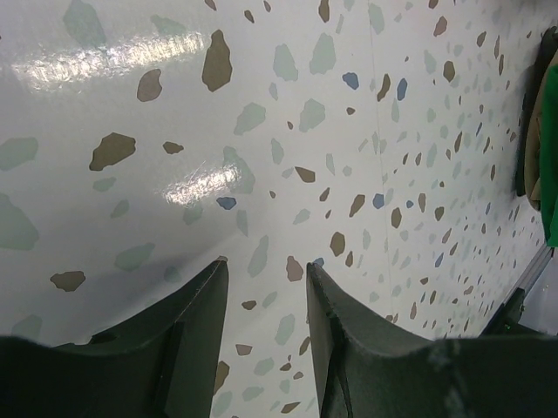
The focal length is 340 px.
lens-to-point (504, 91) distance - 0.365 metres
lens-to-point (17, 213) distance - 0.114 metres
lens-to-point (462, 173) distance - 0.341 metres
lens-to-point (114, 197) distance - 0.133 metres
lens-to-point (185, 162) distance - 0.149 metres
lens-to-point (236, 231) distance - 0.175 metres
